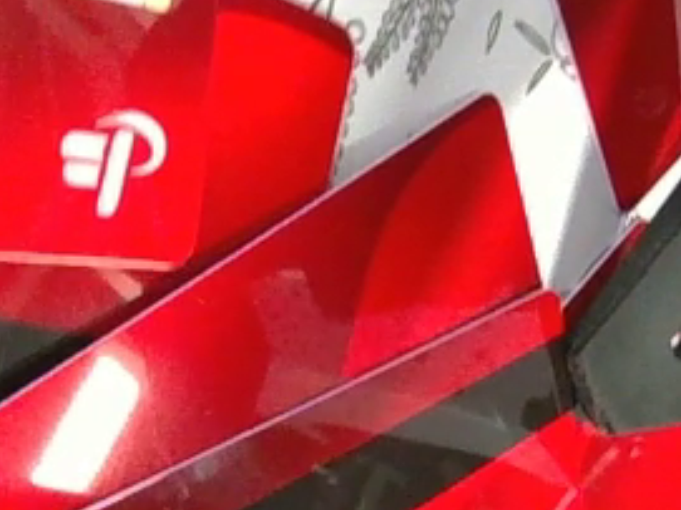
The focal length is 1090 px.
* **depth order the spot at <307, 43> vs the spot at <584, 280> - farther:** The spot at <584, 280>.
* **farther object (the spot at <222, 51> | the spot at <606, 473>):** The spot at <606, 473>.
* **the spot at <305, 433> camera distance:** 11.5 cm.
* **the spot at <415, 408> distance from viewpoint:** 12.7 cm.
* **Euclidean distance the spot at <586, 33> to the spot at <606, 473>:** 6.2 cm.
* **spatial distance the spot at <415, 408> to the spot at <307, 43>:** 4.3 cm.
* **viewer distance to the spot at <586, 33>:** 14.8 cm.
